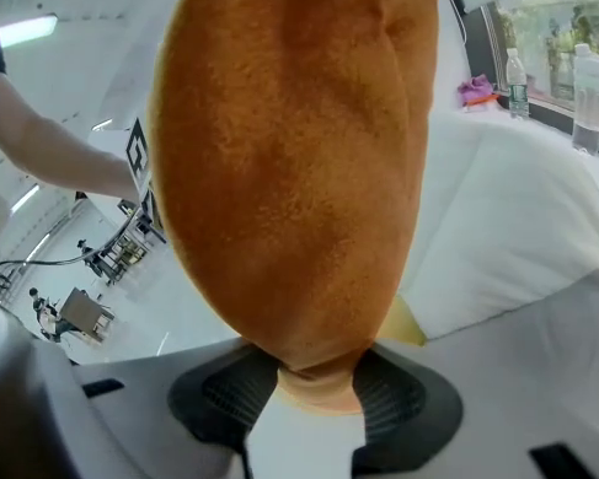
### Does the spot at <449, 290> fall at a range of less than 6 in from the camera?
no

### Does the spot at <465, 186> fall at a range of less than 5 in from the camera?
no

### Does the spot at <443, 146> fall at a range of less than 5.6 in from the camera?
no

### Does the spot at <251, 354> fall at a range of less than 5 in from the camera?
yes

### Does the spot at <453, 188> fall at a range of less than 5 in from the camera?
no

### Does the spot at <475, 195> fall at a range of less than 5 in from the camera?
no

